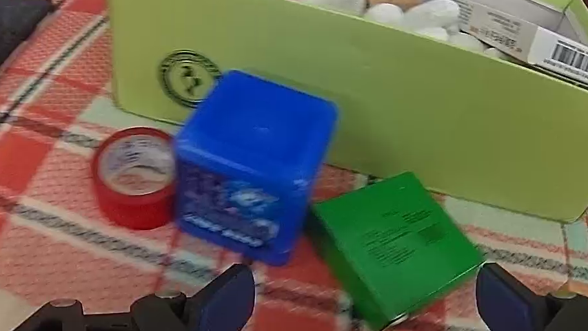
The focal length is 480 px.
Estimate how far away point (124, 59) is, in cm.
21.6
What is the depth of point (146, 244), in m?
0.191
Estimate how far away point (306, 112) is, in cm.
19.3
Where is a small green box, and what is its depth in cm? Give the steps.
Position in the image: (394, 244)
Edges: (358, 188), (432, 303)
Span in pixels = √((432 - 358)² + (303 - 188)²) = 137 px
Physical span ≈ 6.2 cm
Depth = focal length · physical span / span in pixels = 480 · 6.2 / 137 = 21.7 cm
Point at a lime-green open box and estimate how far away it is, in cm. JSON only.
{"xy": [391, 99], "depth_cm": 21.8}
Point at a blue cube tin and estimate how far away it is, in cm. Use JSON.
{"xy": [252, 167], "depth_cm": 16.5}
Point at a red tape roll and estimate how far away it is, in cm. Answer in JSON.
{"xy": [133, 176], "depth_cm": 19.3}
